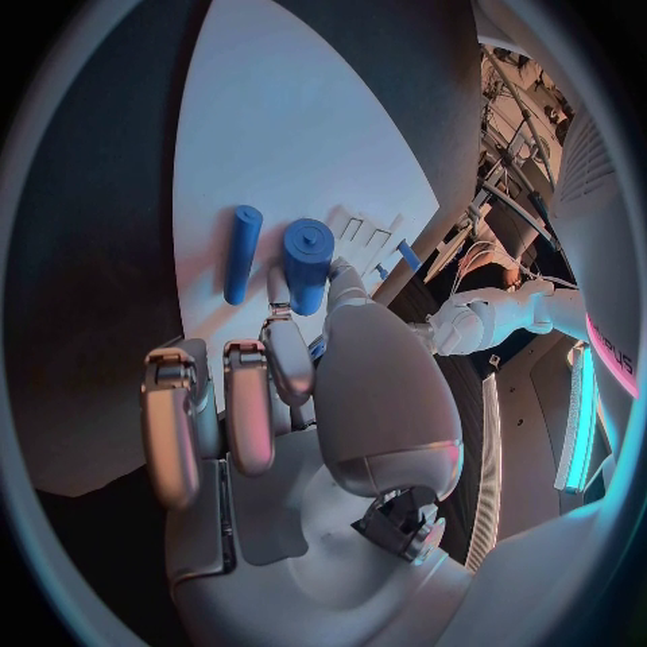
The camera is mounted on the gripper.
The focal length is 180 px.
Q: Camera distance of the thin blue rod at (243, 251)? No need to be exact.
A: Somewhere near 0.09 m.
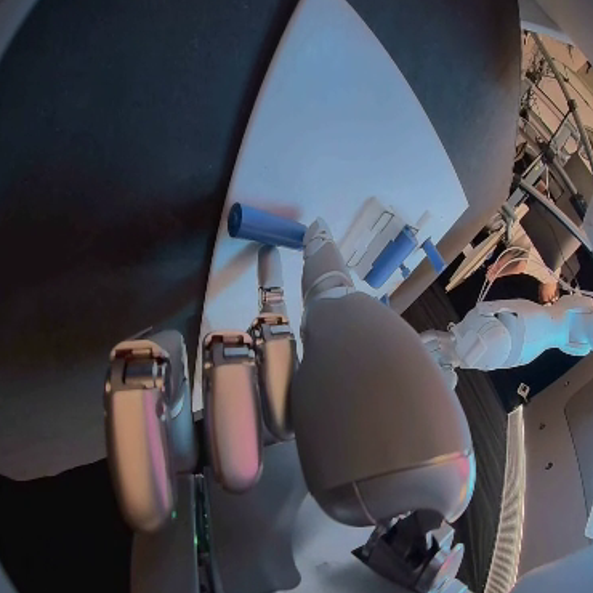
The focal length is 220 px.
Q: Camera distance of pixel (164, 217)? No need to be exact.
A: Somewhere near 0.09 m.
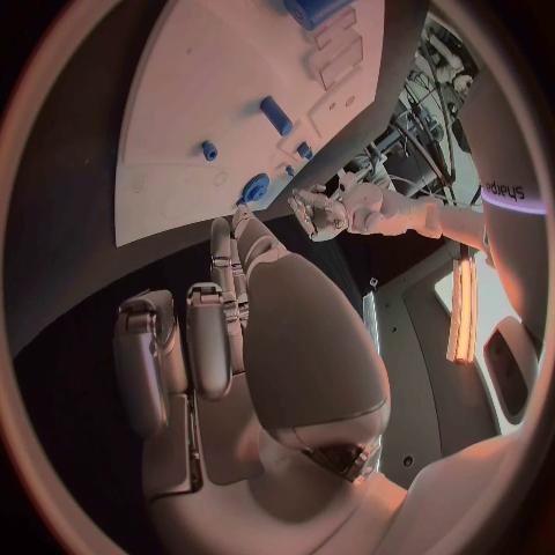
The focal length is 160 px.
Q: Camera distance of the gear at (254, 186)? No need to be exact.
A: Somewhere near 0.27 m.
